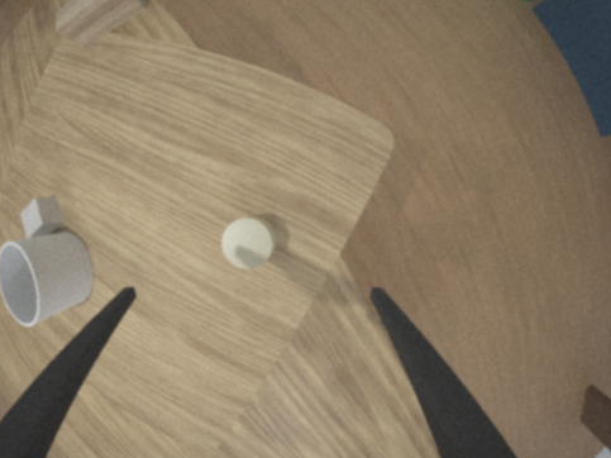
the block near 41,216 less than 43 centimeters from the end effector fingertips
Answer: yes
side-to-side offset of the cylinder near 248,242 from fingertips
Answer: left 0.7 centimeters
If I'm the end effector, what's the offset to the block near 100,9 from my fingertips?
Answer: left 17.5 centimeters, up 23.1 centimeters, forward 16.8 centimeters
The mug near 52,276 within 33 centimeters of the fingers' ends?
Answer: yes
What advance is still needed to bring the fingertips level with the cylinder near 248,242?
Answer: about 8.9 centimeters
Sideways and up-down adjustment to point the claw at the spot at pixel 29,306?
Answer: left 25.9 centimeters, down 8.0 centimeters
